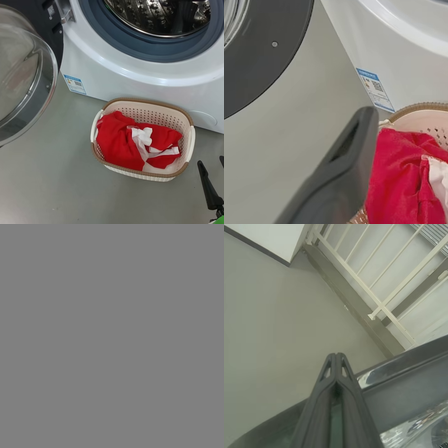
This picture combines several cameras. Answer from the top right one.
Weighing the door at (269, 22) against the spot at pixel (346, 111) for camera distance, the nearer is the door at (269, 22).
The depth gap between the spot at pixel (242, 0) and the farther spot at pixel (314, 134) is 13.9 in.
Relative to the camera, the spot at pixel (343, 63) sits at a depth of 40.8 in.
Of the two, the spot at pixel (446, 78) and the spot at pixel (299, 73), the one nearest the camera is the spot at pixel (446, 78).
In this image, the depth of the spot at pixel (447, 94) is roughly 20.0 in.
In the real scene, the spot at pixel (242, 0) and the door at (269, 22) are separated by 1.7 in, point to point.
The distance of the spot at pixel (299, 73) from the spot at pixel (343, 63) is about 5.6 in.
